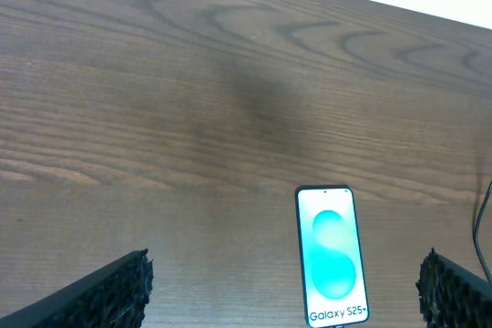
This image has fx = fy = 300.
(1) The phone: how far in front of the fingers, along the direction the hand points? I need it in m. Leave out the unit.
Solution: 0.192
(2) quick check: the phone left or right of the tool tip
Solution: right
